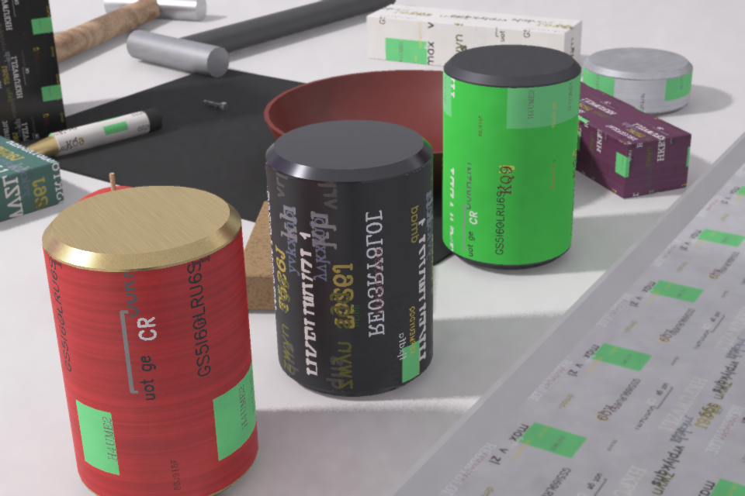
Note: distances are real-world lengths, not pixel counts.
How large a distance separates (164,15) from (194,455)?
857 millimetres

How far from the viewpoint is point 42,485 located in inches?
17.95

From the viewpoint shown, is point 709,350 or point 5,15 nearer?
point 5,15

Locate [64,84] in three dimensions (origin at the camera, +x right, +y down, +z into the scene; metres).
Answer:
(-0.271, -0.143, 0.991)

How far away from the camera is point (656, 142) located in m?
0.712

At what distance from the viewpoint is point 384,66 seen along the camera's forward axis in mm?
1024

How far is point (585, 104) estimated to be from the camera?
782 millimetres

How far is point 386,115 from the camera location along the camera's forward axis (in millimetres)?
825

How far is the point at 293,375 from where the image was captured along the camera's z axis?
51.8cm

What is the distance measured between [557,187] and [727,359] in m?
1.400

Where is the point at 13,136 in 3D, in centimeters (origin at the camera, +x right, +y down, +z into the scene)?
(-26.7, -8.3, 83.9)

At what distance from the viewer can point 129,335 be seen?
0.403m

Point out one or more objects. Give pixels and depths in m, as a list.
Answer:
- can (509, 154): 0.592 m
- box (461, 32): 0.997 m

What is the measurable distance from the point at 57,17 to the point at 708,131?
73.5cm

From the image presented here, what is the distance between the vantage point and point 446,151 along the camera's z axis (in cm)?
62.0

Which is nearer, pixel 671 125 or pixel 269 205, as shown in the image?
pixel 269 205

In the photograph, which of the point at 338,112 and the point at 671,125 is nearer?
the point at 671,125

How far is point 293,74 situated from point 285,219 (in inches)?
21.34
